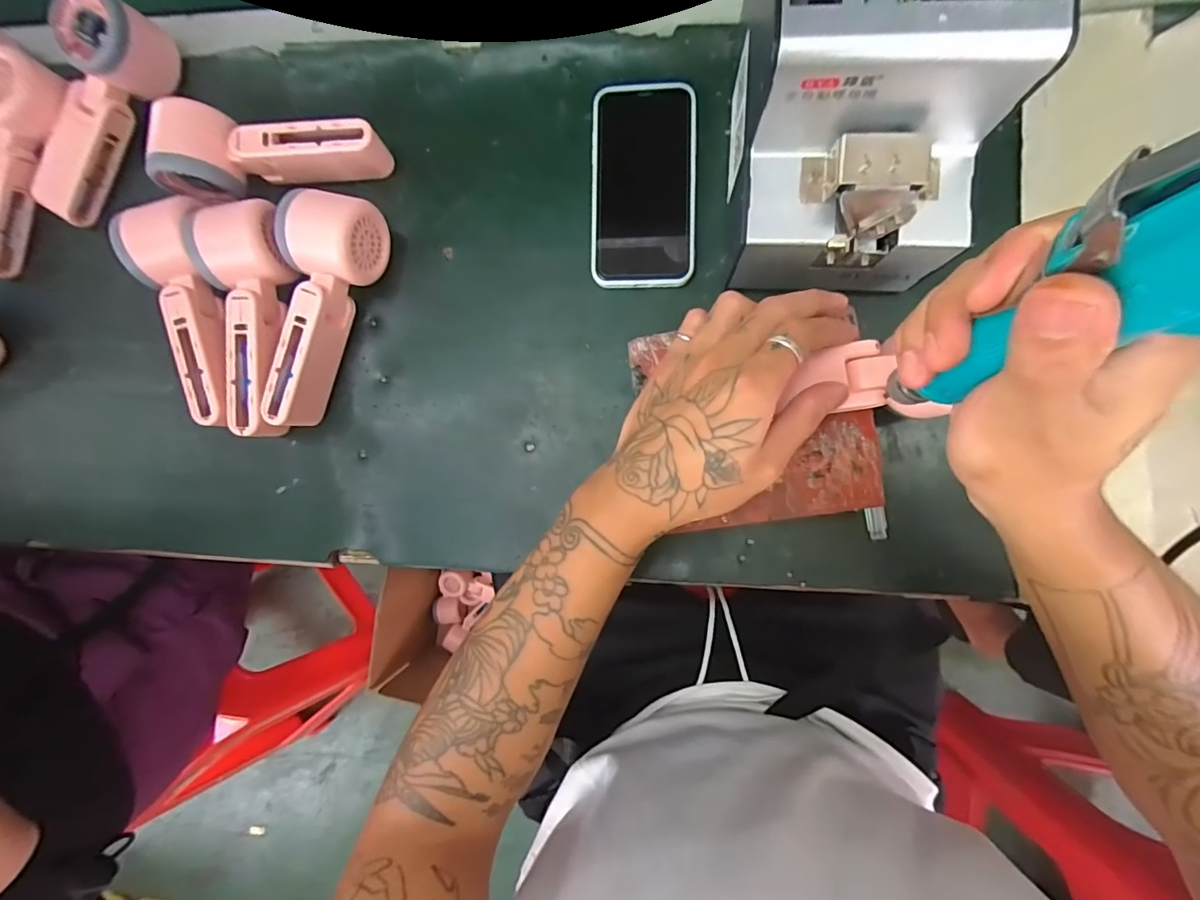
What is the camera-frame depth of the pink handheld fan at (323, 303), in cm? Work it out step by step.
Opposite edges: (332, 192), (315, 426)
Actual span across the view ≈ 17.2 cm
Span in the image = √((332 − 315)² + (426 − 192)²) = 235 px
Focal length ≈ 510 px
Depth = focal length × actual span ÷ span in the image = 510 × 17.2 ÷ 235 = 37.3 cm
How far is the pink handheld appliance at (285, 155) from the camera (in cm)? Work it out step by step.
Opposite edges: (146, 142), (393, 172)
Actual span across the view ≈ 18.7 cm
Span in the image = √((393 − 146)² + (172 − 142)²) = 249 px
Depth = focal length × actual span ÷ span in the image = 510 × 18.7 ÷ 249 = 38.3 cm
